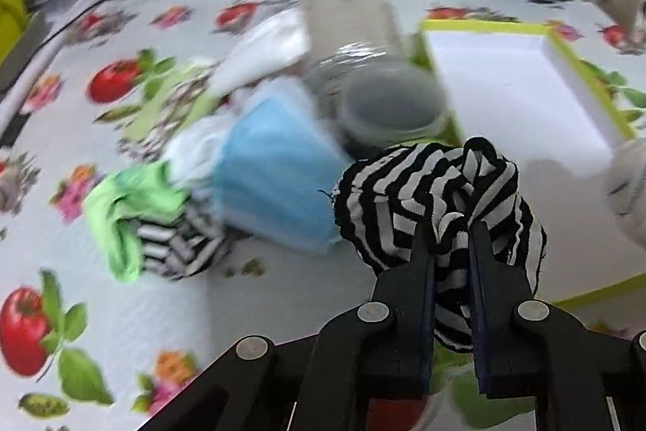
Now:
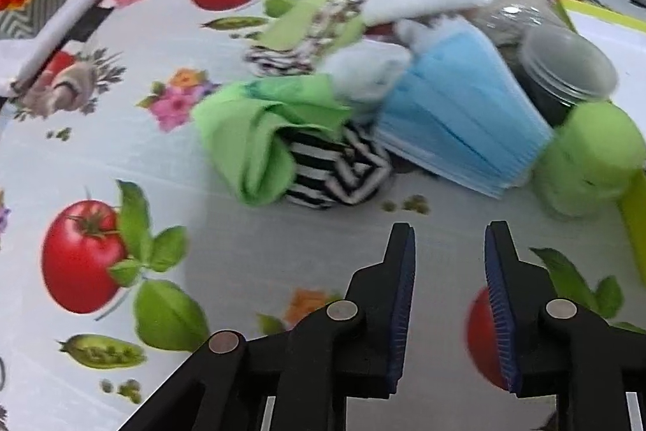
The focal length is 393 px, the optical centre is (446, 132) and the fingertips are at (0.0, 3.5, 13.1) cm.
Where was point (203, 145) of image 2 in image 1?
[92, 233]
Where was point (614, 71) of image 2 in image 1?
[442, 97]
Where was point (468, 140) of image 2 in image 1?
[279, 203]
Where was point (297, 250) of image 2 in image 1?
[160, 317]
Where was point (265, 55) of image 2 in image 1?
[128, 146]
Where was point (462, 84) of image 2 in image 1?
[265, 150]
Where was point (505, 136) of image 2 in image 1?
[309, 195]
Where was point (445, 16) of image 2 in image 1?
[267, 79]
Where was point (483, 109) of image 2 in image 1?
[286, 171]
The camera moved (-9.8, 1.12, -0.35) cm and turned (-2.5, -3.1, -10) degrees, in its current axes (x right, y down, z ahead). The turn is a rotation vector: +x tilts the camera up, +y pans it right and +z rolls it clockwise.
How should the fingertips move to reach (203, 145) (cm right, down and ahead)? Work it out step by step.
In image 1: (92, 233)
Lens distortion: too large to triangulate
Estimated depth ≈ 20.1 cm
Right of the camera ≈ -14.4 cm
Down from the camera ≈ 0.8 cm
From the fingertips = (right, down, depth) - fingertips = (-14.4, 0.8, 20.1) - (0.0, 3.5, 13.1) = (-14.4, -2.7, 7.0) cm
Is that point where the fingertips would close? no
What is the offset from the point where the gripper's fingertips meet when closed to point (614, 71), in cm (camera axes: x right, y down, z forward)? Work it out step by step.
In image 1: (442, 97)
Lens distortion: too large to triangulate
Estimated depth ≈ 25.2 cm
Right of the camera ≈ 11.6 cm
Down from the camera ≈ -4.2 cm
From the fingertips = (right, down, depth) - fingertips = (11.6, -4.2, 25.2) - (0.0, 3.5, 13.1) = (11.6, -7.7, 12.1) cm
Is that point where the fingertips would close? no
